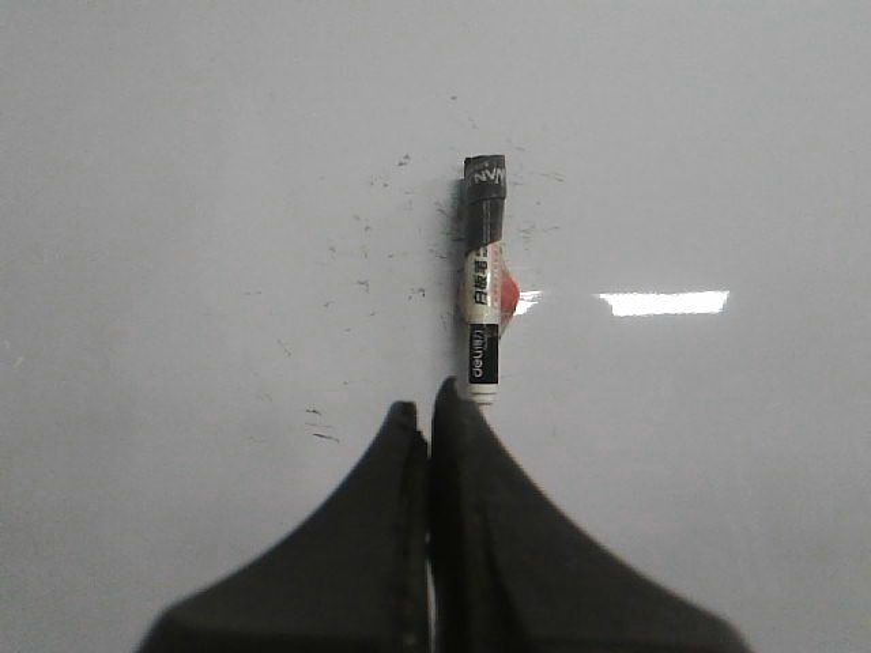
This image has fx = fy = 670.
<question>Looking at the marker @ (485, 170), how wide is it? I need it in millimeters. Format: JSON</question>
<answer>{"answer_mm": 18}</answer>
<question>What would a ruler say the marker @ (485, 170) is, lengthwise? I need it in millimeters. Format: JSON</question>
<answer>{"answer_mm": 117}</answer>
<question>So how far away from us is the marker @ (485, 170) in this picture? I need it in millimeters. Format: JSON</question>
<answer>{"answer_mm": 311}</answer>
